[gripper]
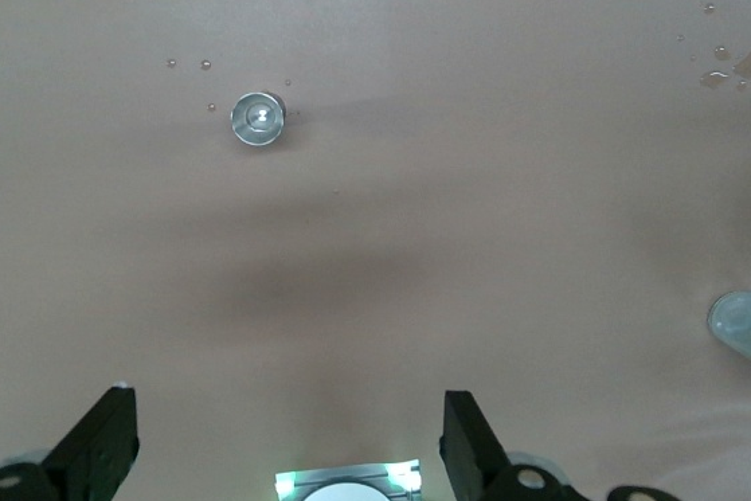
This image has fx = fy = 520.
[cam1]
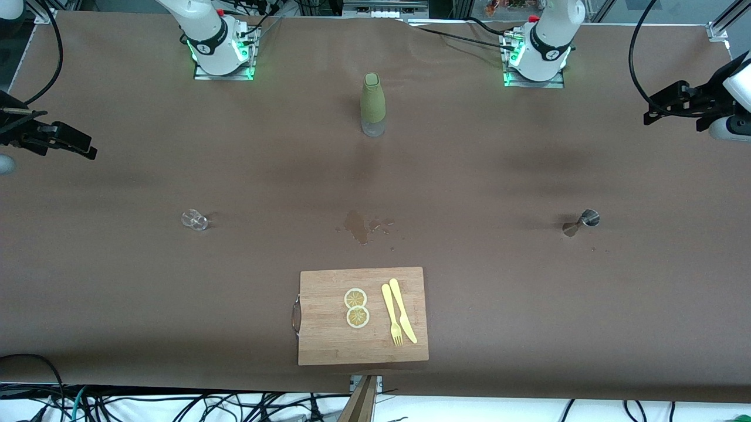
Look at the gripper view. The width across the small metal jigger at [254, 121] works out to 49 millimetres.
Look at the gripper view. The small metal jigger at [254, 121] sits 474 millimetres from the camera.
